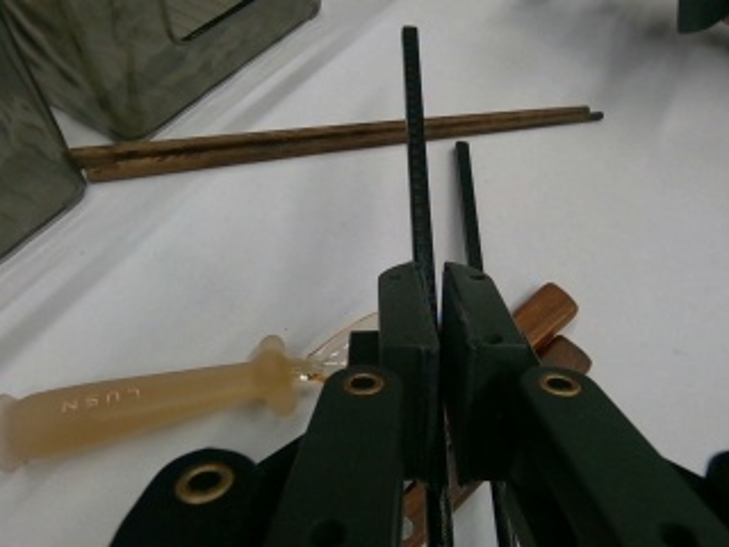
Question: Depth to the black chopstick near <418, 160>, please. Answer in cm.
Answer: about 14.1 cm

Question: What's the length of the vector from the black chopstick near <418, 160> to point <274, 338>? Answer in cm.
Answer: about 7.3 cm

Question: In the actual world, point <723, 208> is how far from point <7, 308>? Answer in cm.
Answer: about 31.0 cm

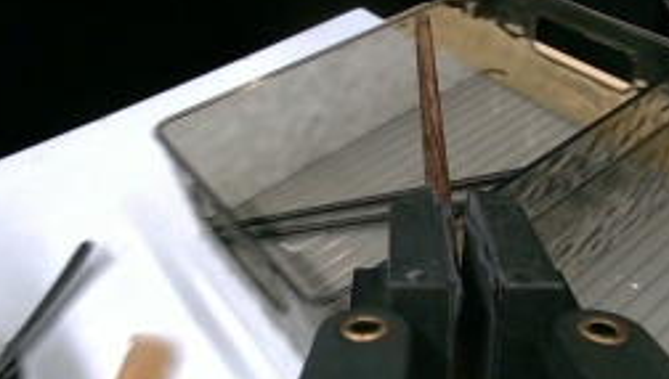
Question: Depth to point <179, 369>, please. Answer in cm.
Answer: about 29.0 cm

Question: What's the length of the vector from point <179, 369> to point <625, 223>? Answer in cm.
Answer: about 24.2 cm

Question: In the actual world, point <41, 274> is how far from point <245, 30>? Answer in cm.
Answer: about 70.7 cm

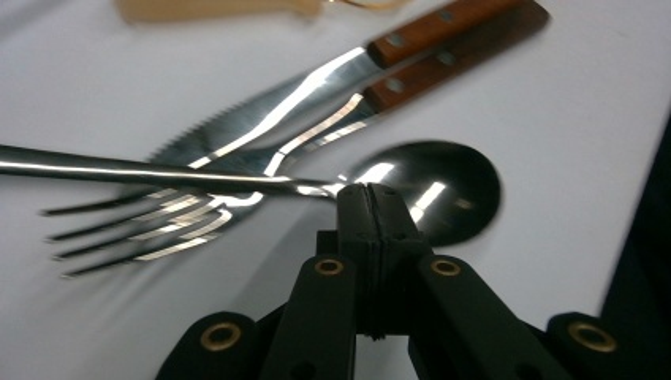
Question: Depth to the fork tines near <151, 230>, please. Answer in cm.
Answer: about 10.6 cm

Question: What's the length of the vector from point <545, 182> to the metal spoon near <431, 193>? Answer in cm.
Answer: about 5.8 cm

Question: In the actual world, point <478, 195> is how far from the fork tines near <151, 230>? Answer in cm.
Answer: about 11.0 cm

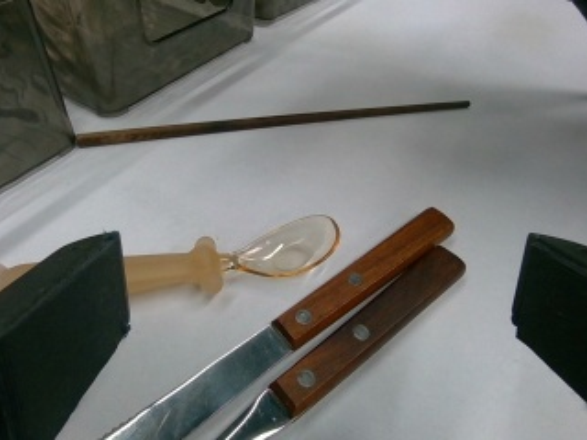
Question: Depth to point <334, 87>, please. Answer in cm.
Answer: about 28.3 cm

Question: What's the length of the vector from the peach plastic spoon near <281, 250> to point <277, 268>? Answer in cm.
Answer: about 1.1 cm

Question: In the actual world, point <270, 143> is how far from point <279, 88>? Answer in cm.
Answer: about 6.3 cm

